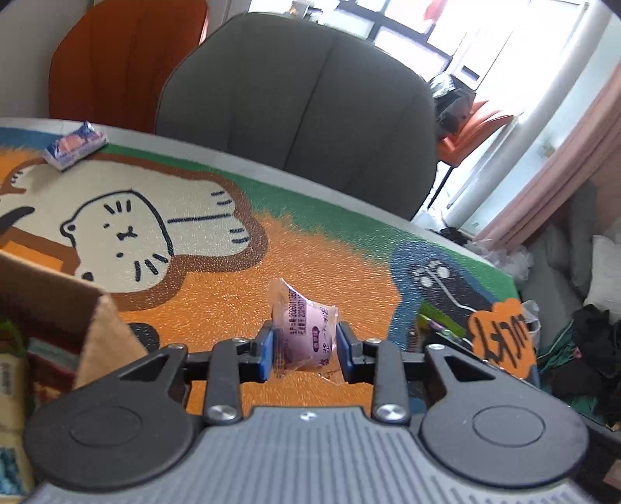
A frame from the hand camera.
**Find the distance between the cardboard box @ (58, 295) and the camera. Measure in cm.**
9.1 cm

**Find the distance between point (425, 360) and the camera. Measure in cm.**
9.2 cm

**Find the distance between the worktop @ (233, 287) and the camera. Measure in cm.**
22.0 cm

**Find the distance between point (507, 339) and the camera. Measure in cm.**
29.1 cm

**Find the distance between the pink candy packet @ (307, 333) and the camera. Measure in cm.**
13.2 cm

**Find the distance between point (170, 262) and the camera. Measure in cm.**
21.3 cm

